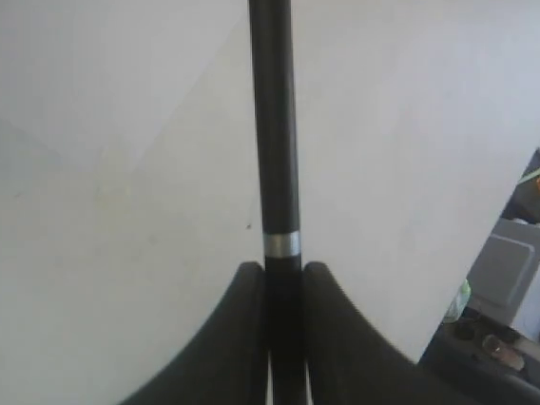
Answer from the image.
Input: For the point at column 133, row 74 and the black handle at column 274, row 109, whose distance to the camera is larger?
A) the black handle at column 274, row 109 B) the point at column 133, row 74
Output: B
Input: For the point at column 449, row 270 and the point at column 341, row 372, whose distance to the camera is larger?
A) the point at column 341, row 372 B) the point at column 449, row 270
Output: B
Input: For the point at column 273, row 220 and the point at column 55, row 109, whose distance to the camera is larger?
A) the point at column 55, row 109 B) the point at column 273, row 220
Output: A
Input: For the point at column 125, row 271 and the point at column 359, row 268, whose distance to the camera is larger?
A) the point at column 125, row 271 B) the point at column 359, row 268
Output: B
Input: How far apart, point to point, are the point at column 55, row 109 and the black handle at column 274, row 109?
A) 22 cm B) 37 cm
Output: A
